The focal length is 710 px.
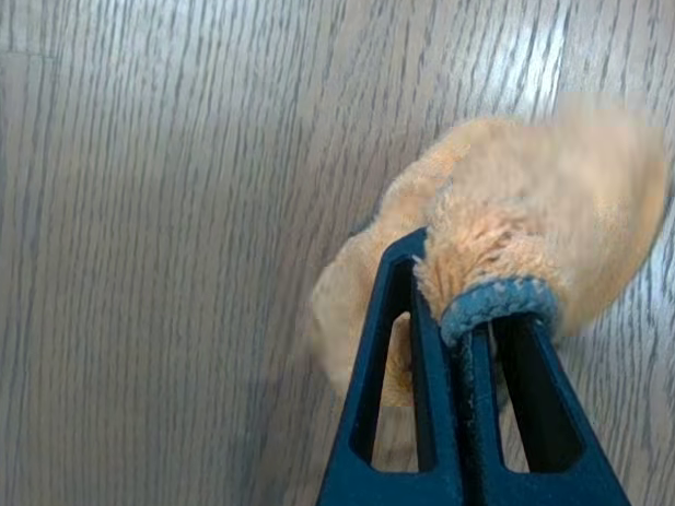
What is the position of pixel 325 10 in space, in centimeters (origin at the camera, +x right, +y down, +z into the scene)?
(-0.6, -12.9, 38.5)

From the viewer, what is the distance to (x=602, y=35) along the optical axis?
370 mm

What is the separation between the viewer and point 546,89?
0.37 m

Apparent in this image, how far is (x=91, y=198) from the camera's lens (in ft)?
1.33

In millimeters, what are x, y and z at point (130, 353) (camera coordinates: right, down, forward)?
(-117, 58, 409)

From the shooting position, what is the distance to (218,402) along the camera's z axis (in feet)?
1.33

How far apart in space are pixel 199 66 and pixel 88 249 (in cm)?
12.0

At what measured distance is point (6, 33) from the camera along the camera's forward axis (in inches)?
16.03

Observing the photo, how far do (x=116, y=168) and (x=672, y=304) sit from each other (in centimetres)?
31.7

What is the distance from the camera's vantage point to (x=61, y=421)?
417 mm

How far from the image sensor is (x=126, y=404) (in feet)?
1.35

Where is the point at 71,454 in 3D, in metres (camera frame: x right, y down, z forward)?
(-0.154, 0.118, 0.417)

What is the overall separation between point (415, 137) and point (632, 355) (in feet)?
0.56

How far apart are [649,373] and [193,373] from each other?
10.09 inches

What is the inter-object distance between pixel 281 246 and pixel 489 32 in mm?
161

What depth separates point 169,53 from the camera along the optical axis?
1.301ft

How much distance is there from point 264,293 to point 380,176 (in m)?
0.09

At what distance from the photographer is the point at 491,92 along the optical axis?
1.239ft
